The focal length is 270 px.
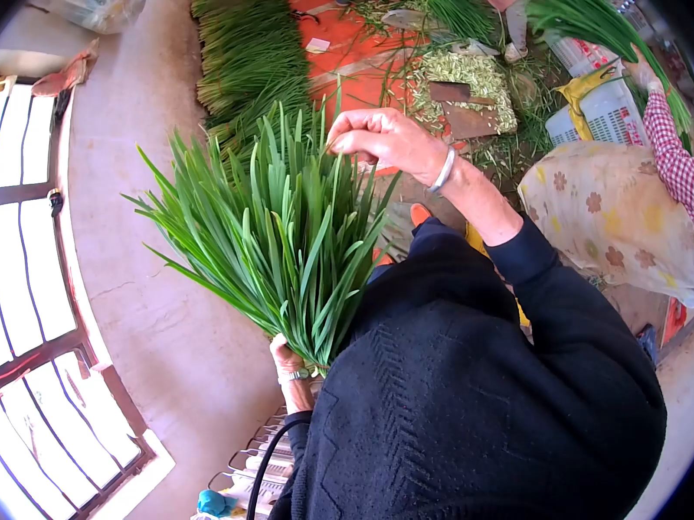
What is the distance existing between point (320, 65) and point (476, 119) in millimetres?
849

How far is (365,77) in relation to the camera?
111.7cm

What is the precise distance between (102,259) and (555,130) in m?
1.911

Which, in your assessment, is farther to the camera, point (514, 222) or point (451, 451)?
point (514, 222)

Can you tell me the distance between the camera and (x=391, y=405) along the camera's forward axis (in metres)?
0.190

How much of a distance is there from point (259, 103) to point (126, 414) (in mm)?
1353

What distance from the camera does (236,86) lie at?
1069mm

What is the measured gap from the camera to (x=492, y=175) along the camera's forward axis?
3.662 ft

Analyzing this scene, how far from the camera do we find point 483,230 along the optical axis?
0.900 ft

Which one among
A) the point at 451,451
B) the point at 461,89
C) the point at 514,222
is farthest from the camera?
the point at 461,89

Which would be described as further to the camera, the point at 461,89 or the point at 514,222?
the point at 461,89

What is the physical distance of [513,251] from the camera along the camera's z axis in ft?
0.848

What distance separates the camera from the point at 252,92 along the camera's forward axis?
3.665ft

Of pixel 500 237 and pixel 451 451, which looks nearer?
pixel 451 451

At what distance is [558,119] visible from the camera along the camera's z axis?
33.11 inches

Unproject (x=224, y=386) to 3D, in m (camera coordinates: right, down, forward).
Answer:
(-0.476, 0.497, 0.875)

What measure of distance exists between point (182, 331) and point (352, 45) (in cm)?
157.9

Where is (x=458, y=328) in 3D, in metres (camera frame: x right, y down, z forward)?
(0.105, 0.063, 0.226)

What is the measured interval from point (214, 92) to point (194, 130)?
8.59 inches

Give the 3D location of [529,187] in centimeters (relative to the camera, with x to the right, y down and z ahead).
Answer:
(64.4, -25.4, 74.8)

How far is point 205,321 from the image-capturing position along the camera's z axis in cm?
90.5

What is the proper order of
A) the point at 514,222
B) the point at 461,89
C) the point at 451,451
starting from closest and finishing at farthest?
1. the point at 451,451
2. the point at 514,222
3. the point at 461,89

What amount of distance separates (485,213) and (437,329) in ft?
0.423
